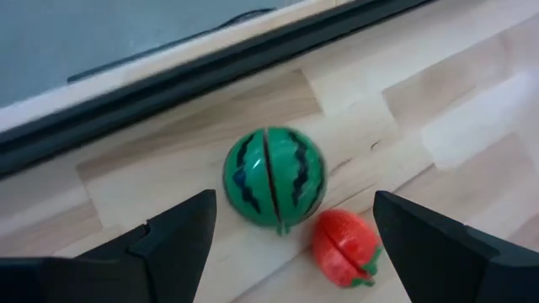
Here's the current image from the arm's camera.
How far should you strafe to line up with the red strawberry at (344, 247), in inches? My estimate is 1.3 inches to the right.
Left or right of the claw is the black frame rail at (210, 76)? Left for the black frame rail at (210, 76).
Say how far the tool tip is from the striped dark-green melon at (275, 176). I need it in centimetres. 3.2 centimetres in a straight line.
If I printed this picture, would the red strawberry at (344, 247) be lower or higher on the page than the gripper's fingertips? The red strawberry at (344, 247) is lower in the picture.
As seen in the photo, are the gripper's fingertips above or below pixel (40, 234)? The gripper's fingertips appear above pixel (40, 234) in the photo.
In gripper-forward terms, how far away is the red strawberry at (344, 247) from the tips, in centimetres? About 3.9 centimetres, forward only.
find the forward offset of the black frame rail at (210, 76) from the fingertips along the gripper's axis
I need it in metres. 0.093 metres along the approach axis.
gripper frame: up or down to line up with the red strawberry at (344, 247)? To aim directly at the red strawberry at (344, 247), the end effector must shift, in its own frame, down.
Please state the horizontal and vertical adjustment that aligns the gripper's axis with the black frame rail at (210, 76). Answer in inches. It's 2.0 inches to the left and 1.7 inches up.
